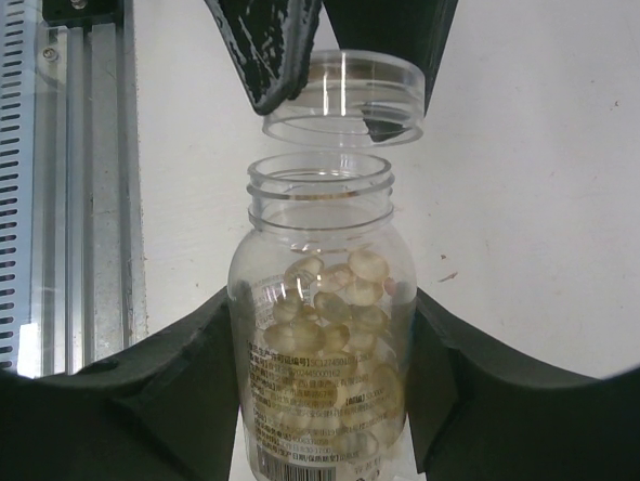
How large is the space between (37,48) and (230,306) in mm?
406

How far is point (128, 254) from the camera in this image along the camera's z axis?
0.335 meters

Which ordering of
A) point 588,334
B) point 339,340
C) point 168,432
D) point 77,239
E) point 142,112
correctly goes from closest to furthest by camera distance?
1. point 168,432
2. point 339,340
3. point 588,334
4. point 77,239
5. point 142,112

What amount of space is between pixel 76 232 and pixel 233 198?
12.9 cm

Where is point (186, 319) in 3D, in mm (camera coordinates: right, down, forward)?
(-33, 20, 106)

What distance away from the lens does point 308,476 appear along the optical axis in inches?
4.32

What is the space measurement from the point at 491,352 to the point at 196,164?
0.310 m

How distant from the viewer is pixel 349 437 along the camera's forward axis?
0.106 meters

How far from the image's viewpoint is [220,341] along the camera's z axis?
0.103m

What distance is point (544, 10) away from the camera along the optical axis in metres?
0.382

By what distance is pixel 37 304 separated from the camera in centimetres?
32.6

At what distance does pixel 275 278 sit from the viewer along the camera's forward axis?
9.9 cm

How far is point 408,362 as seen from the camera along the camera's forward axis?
0.115 m

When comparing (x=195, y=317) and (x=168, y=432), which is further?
(x=195, y=317)

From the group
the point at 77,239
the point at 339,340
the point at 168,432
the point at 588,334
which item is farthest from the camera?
the point at 77,239

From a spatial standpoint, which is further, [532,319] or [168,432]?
[532,319]

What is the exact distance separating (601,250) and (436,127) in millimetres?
163

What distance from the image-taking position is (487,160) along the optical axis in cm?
34.5

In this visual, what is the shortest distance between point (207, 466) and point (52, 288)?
0.298 metres

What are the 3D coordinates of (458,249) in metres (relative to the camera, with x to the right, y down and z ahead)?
(0.108, 0.007, 0.327)

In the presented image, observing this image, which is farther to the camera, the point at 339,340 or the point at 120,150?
the point at 120,150

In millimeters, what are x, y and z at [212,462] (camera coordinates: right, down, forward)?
(-25, 51, 98)

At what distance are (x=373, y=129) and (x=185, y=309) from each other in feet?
0.864
